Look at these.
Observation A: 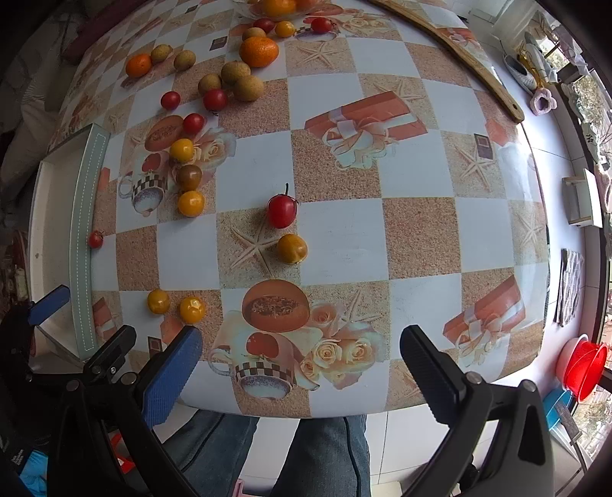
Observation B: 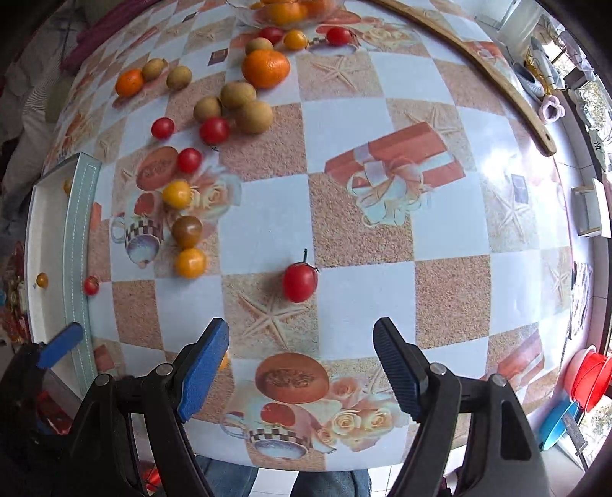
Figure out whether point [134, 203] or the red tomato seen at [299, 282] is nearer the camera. the red tomato seen at [299, 282]
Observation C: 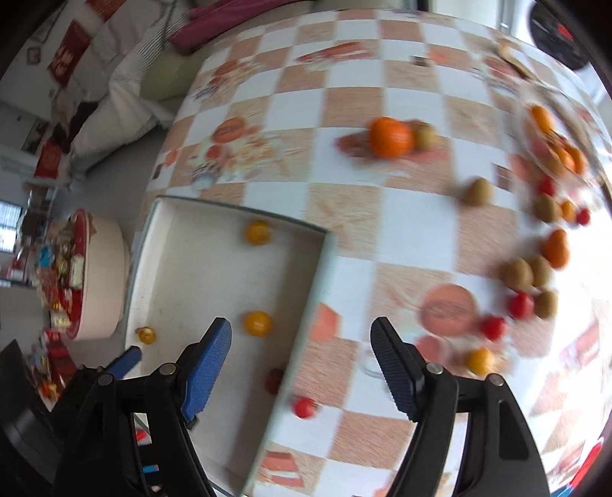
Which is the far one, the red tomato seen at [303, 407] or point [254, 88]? point [254, 88]
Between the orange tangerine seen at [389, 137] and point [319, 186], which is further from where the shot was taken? point [319, 186]
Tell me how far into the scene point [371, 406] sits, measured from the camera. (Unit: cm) 16.0 centimetres
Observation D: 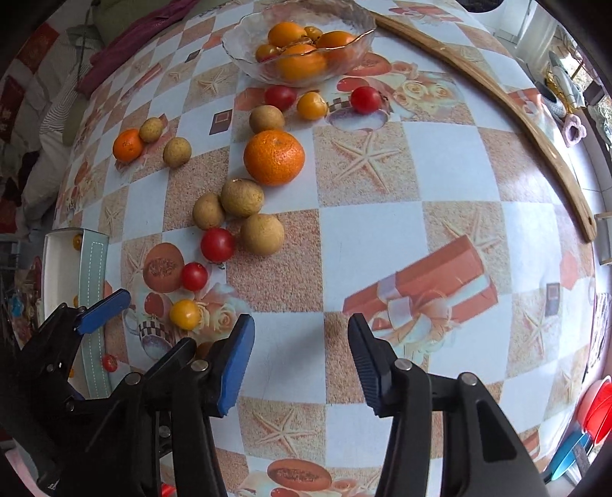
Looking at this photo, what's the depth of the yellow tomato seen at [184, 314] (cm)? 14.2 centimetres
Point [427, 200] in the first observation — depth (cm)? 16.2 centimetres
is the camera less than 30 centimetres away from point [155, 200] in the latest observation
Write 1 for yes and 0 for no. 1
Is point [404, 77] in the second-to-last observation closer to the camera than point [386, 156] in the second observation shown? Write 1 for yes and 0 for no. 0
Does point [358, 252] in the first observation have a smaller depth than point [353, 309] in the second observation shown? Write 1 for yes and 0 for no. 0
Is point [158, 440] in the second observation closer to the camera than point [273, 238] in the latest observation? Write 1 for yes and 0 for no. 1
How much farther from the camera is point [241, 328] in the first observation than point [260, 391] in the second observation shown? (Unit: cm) 2.7 centimetres
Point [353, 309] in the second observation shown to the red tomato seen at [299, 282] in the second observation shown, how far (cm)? 4.2 centimetres
